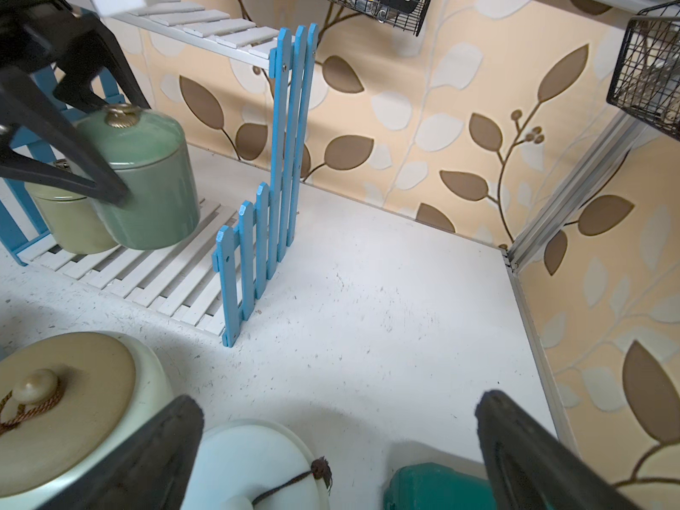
How far are you from the sage-green canister located at (137,137)? Measure from the fingertips. Give it in m.
Answer:
about 0.219 m
Work out how far left or right the yellow-green canister located at (74,224) is from the claw. Give it in m.
Answer:
left: 0.315 m
